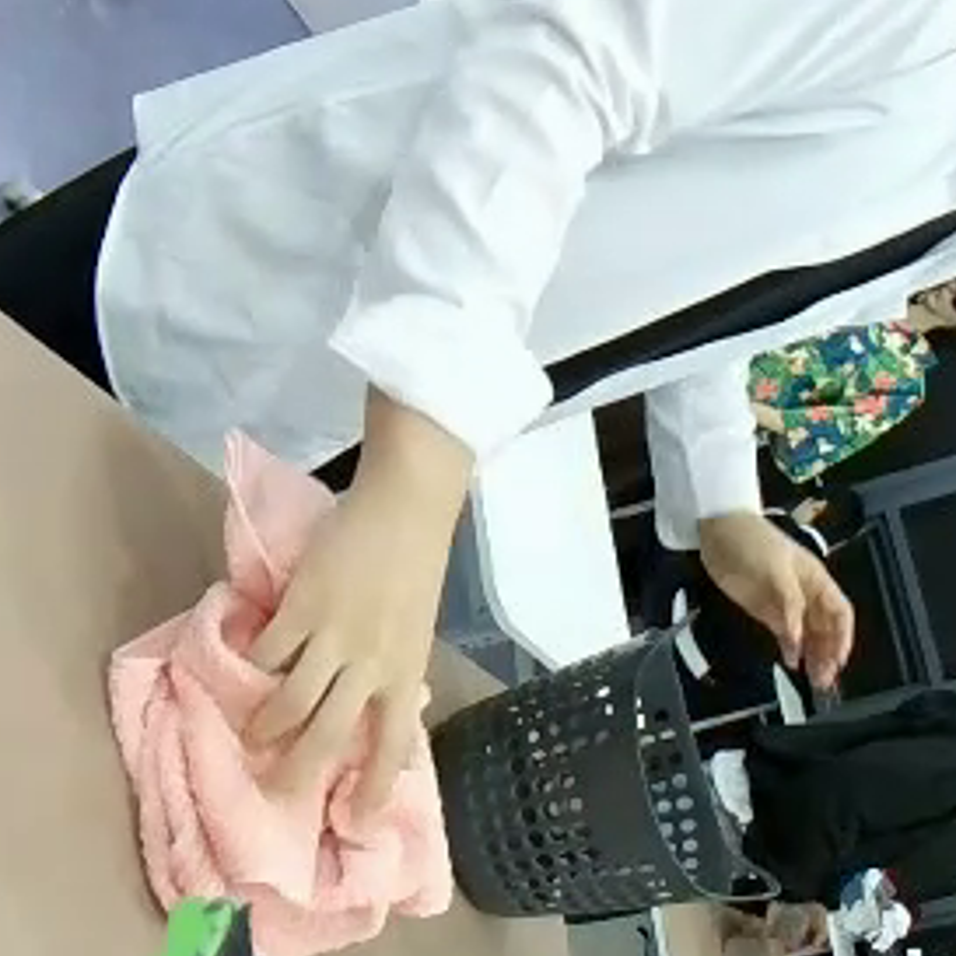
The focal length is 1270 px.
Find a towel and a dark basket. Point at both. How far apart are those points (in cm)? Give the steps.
Towel: pixel (323, 870), depth ≈ 72.6 cm
Dark basket: pixel (583, 807), depth ≈ 98.8 cm
Offset across the image ≈ 14.8 cm
Depth offset = 98.8 − 72.6 = 26.2 cm
Distance = √(offset across the image² + depth offset²) = √(14.8² + 26.2²) = 30.1 cm
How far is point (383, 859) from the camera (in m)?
0.776
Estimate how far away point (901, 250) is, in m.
0.833
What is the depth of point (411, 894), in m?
0.811
